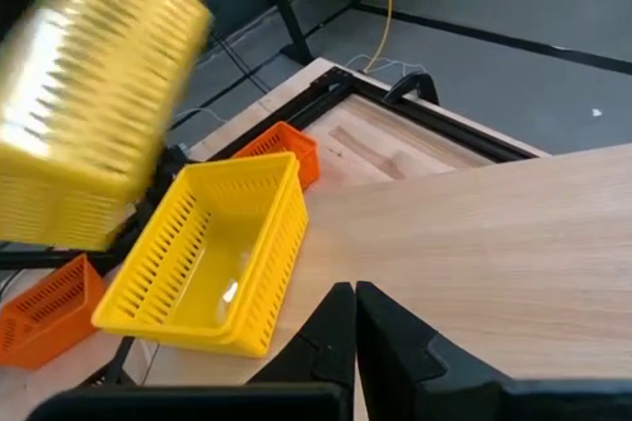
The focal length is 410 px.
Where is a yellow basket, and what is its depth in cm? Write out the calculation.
Location: (195, 295)
Endpoints: (148, 225), (291, 270)
Span in the image = √((291 - 148)² + (270 - 225)²) = 150 px
Physical span ≈ 12.0 cm
Distance = focal length · physical span / span in the image = 410 · 12.0 / 150 = 32.8 cm
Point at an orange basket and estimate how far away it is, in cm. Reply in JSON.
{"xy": [33, 342], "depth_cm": 57.0}
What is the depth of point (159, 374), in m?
0.313
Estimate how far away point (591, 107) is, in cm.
170.5
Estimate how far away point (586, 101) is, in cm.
173.4
